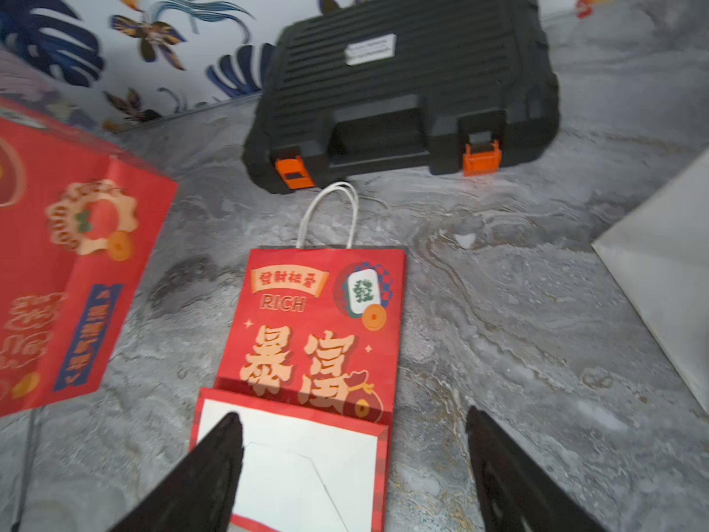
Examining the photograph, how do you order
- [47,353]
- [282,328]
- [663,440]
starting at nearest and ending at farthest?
[663,440]
[47,353]
[282,328]

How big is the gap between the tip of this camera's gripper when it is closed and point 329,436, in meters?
0.21

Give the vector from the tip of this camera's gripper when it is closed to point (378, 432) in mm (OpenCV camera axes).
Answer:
(19, 86, 165)

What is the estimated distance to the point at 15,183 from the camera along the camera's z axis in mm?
188

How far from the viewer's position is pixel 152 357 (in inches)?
15.73

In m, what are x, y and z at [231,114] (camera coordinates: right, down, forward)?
(-0.240, -0.276, 0.579)

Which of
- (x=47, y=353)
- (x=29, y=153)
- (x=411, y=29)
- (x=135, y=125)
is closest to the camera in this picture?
(x=29, y=153)

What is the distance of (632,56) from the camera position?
0.36 metres

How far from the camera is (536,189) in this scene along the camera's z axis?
327 mm

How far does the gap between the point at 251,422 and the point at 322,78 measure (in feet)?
1.33

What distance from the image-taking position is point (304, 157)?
363 mm

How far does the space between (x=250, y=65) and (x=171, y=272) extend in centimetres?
39.5

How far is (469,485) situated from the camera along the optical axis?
0.25m

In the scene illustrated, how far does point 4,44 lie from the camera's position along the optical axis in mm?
570

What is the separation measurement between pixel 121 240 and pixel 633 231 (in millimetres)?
424

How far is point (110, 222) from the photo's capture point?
0.24 meters

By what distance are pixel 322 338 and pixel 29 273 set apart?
0.24 meters

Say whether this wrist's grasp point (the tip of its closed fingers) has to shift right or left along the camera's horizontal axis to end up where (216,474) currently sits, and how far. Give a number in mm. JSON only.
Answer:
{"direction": "left", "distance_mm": 38}

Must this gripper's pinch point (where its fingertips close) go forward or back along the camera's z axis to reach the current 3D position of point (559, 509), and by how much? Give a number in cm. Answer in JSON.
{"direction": "back", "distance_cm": 3.7}

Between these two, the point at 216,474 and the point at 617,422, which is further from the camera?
the point at 617,422

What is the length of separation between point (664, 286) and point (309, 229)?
355 millimetres

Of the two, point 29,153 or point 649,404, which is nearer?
point 29,153

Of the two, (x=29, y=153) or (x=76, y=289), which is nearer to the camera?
(x=29, y=153)

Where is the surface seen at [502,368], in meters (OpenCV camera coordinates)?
(0.135, 0.087, 0.271)

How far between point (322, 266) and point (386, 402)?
158 millimetres

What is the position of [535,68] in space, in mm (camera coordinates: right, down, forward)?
(182, -185, 293)

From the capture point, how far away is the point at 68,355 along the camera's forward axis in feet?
0.84
